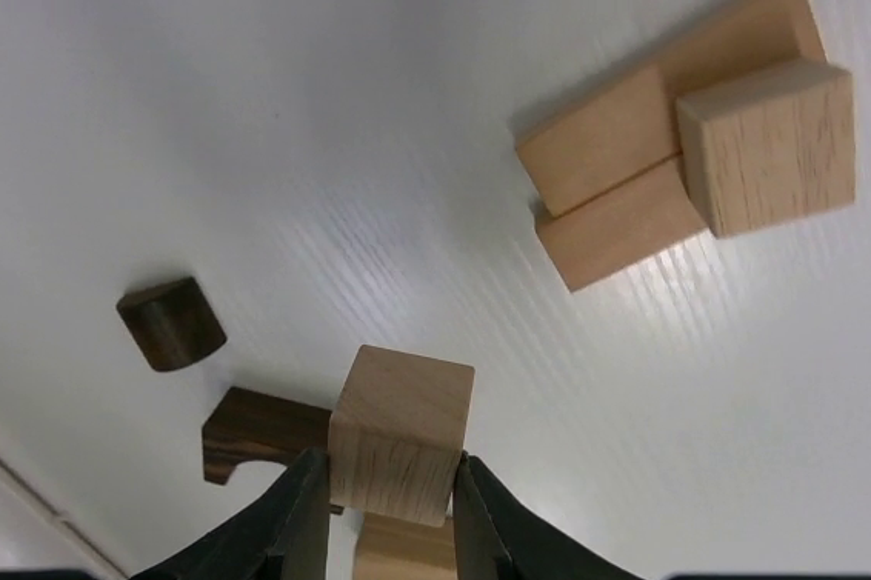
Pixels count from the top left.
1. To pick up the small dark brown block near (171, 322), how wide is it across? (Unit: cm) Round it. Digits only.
3
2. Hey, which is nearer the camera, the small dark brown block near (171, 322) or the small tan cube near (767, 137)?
small tan cube
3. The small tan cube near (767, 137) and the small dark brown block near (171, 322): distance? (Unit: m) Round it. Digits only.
0.19
